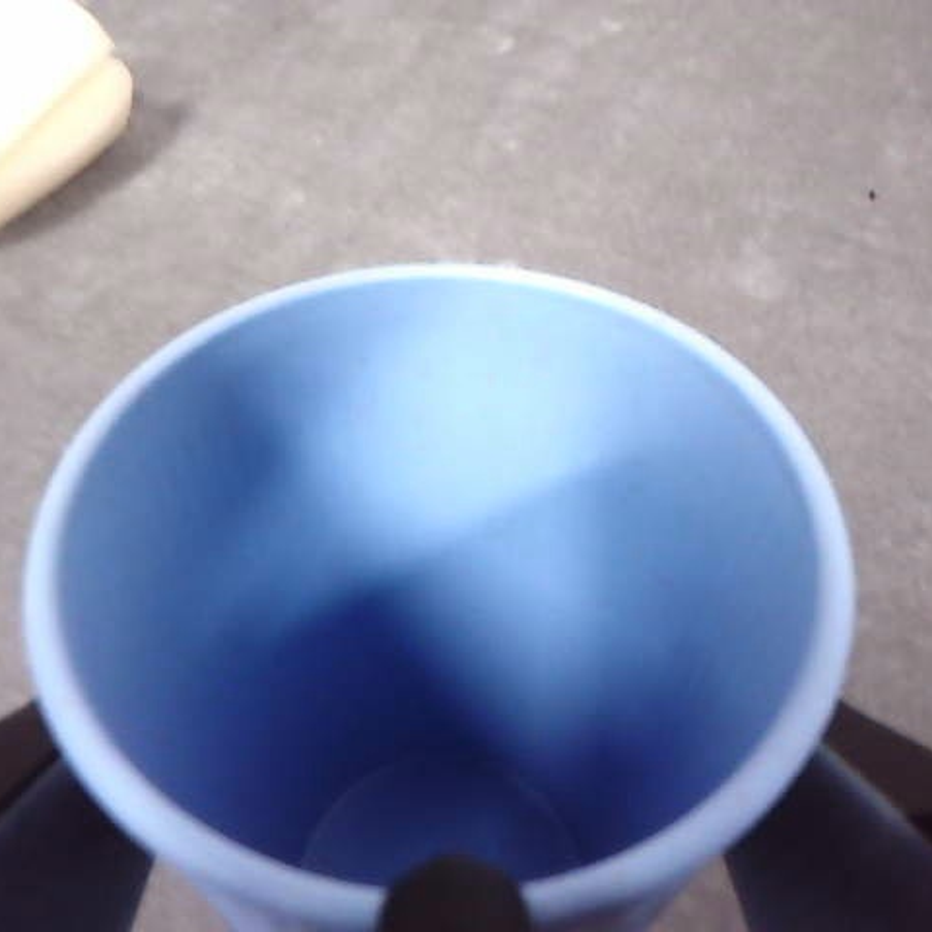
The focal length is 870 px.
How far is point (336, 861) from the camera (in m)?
0.15
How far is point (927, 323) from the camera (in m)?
0.25
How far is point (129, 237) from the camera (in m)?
0.27
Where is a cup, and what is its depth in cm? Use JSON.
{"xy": [447, 583], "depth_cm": 13.5}
